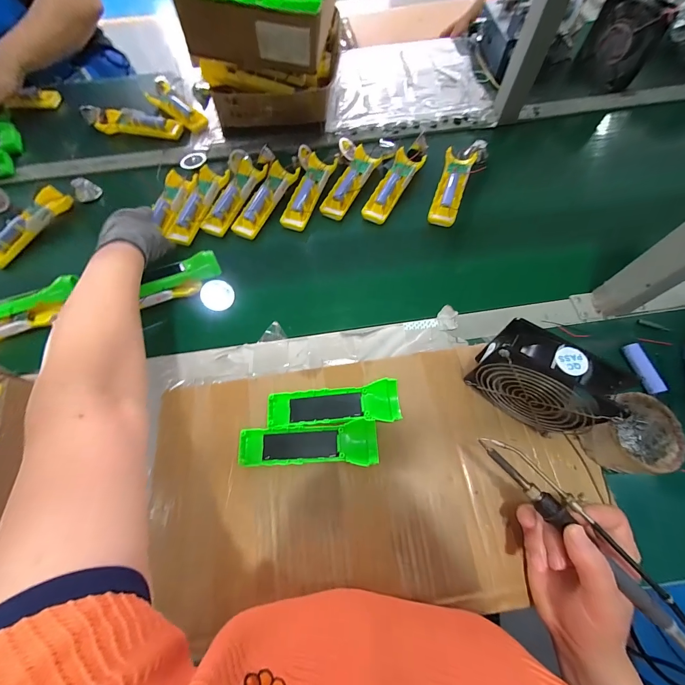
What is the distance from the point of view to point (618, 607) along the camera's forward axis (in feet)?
0.788

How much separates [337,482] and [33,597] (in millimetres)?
256

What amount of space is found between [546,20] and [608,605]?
0.766 m

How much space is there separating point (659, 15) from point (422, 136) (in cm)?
47.1

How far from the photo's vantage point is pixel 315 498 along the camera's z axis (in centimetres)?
35.2

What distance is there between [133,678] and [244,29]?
0.765 m

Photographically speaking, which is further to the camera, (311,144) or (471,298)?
(471,298)

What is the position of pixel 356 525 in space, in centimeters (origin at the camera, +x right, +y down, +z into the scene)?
(1.6, 20.6, 34.4)

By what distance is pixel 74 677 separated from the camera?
5.42 inches

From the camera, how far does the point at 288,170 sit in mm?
561

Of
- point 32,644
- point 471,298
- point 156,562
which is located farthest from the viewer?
point 471,298

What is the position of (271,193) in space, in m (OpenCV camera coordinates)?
(-0.123, -0.257, 0.526)

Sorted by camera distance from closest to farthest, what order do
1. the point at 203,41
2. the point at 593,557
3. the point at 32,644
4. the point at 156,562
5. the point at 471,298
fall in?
the point at 32,644
the point at 593,557
the point at 156,562
the point at 203,41
the point at 471,298

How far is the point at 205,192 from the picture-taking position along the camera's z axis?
1.739 feet

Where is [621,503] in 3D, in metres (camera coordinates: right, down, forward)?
(0.332, 0.191, 0.364)

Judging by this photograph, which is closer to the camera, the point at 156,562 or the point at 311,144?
the point at 156,562

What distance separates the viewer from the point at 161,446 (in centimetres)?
38.4

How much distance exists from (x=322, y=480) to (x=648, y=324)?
0.491 meters

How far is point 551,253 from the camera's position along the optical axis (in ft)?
2.234

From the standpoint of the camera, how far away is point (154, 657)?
0.536ft

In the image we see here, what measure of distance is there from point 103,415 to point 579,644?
441 mm

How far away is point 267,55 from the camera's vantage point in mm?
500
